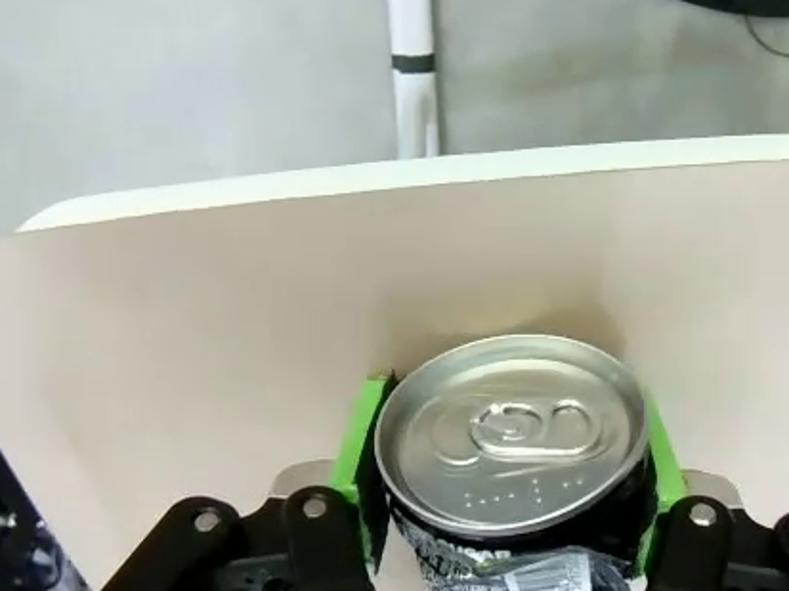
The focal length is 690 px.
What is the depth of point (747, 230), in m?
0.138
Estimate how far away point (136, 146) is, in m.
1.062
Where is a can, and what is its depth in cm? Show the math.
Pixel: (511, 448)
Endpoints: (375, 434), (646, 450)
Apparent size = sqrt((646 - 375)**2 + (450 - 434)**2) = 271 px
Real size ~ 5.1 cm
Depth = focal length * real size / apparent size = 690 * 5.1 / 271 = 13.0 cm
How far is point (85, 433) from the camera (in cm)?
16.1
